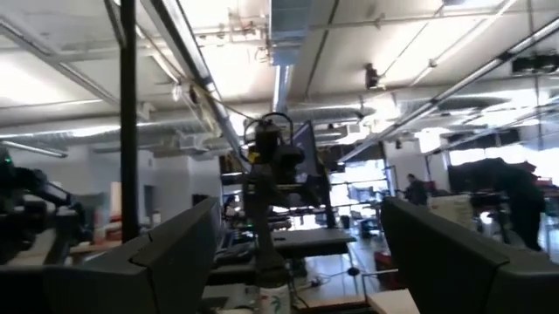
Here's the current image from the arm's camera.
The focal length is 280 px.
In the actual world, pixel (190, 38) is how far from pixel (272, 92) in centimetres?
222 cm
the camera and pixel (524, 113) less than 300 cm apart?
No
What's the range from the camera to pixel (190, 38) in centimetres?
216 cm
